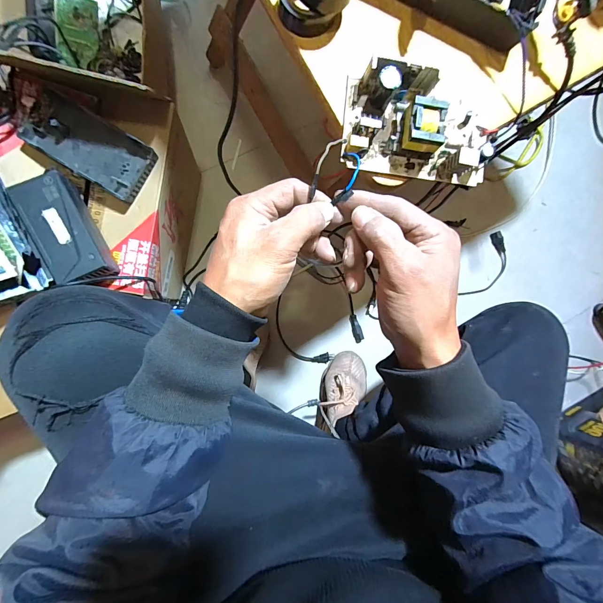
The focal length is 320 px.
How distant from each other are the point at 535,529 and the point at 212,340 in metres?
0.273

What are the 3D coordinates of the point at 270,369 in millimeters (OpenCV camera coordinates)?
(-76, 170, 793)

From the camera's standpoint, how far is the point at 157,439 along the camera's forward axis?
215mm

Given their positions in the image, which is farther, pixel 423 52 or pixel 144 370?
pixel 423 52

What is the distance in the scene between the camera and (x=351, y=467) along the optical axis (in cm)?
35.2

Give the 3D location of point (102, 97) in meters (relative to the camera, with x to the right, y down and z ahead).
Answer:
(-0.305, -0.313, 0.490)

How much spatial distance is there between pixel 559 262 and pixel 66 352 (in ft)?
3.678

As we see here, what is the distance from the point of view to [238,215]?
237 mm

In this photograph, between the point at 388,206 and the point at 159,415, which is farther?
the point at 388,206

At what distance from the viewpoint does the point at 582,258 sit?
89.7 centimetres

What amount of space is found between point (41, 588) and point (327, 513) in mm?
241

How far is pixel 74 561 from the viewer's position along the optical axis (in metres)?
0.203

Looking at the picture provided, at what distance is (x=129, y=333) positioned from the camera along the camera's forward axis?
27.3 cm

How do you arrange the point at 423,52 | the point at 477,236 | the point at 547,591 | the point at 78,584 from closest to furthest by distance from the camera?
the point at 78,584, the point at 547,591, the point at 423,52, the point at 477,236

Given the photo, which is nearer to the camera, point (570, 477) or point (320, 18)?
point (320, 18)

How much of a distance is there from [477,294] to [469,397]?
732mm

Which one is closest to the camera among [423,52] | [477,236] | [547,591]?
[547,591]

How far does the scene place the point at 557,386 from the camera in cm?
42.9

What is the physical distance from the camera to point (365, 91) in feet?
0.864

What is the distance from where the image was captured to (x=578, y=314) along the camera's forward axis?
91.4 cm

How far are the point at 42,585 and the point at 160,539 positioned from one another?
0.214 ft

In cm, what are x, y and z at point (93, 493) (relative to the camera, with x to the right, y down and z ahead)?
(-13.8, 12.7, 21.1)

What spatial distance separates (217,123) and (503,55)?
676 millimetres
